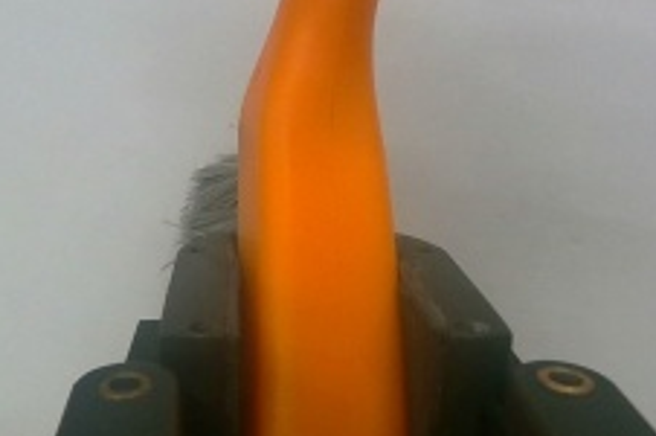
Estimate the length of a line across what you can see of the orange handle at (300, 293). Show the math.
Physical size ≈ 2.3 cm
Endpoints: (242, 293), (399, 293)
Apparent size = 399 − 242 = 157 px
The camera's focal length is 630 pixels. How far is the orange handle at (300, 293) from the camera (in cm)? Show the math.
Depth = focal length × physical size / apparent size = 630 × 2.3 / 157 = 9.2 cm
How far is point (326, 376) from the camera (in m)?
0.086
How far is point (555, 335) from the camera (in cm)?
13.7
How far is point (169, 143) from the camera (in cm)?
17.4
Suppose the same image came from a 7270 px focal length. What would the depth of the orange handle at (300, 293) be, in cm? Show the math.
Depth = focal length × physical size / apparent size = 7270 × 2.3 / 157 = 106.5 cm
